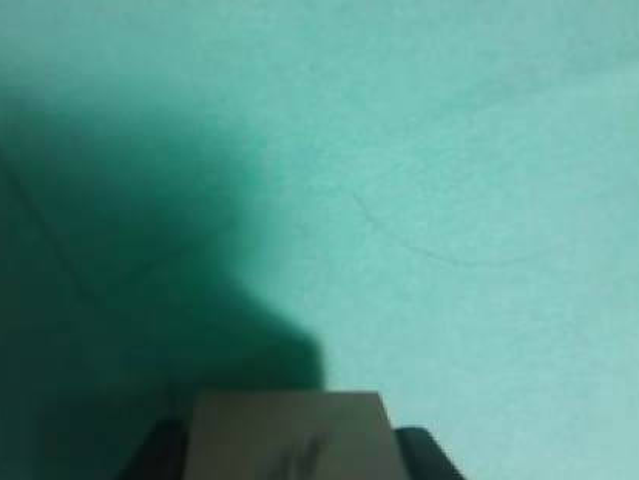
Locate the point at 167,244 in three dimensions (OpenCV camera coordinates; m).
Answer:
(-0.025, 0.001, 0.123)

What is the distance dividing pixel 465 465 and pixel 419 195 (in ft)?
0.18

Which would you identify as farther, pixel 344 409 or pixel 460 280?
pixel 460 280

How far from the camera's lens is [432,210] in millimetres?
137

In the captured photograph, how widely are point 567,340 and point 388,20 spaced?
0.07 meters

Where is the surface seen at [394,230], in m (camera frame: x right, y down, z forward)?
(0.013, -0.002, 0.135)

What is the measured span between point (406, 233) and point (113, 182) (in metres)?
0.05

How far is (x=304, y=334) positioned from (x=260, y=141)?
0.04m

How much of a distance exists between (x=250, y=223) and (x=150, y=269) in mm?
18

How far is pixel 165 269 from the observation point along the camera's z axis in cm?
12.3

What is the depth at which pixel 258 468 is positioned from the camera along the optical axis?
98mm

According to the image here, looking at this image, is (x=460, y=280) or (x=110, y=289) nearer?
(x=110, y=289)

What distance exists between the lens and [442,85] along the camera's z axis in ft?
0.44

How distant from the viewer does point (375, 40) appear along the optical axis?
0.13m

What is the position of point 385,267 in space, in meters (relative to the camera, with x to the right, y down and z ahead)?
(0.012, 0.005, 0.136)

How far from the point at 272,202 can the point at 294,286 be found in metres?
0.01

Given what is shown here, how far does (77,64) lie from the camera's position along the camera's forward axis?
11.4cm

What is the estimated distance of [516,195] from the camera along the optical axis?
141 mm

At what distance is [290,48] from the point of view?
0.12m

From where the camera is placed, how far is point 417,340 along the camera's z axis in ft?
0.46

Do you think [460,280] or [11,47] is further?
[460,280]
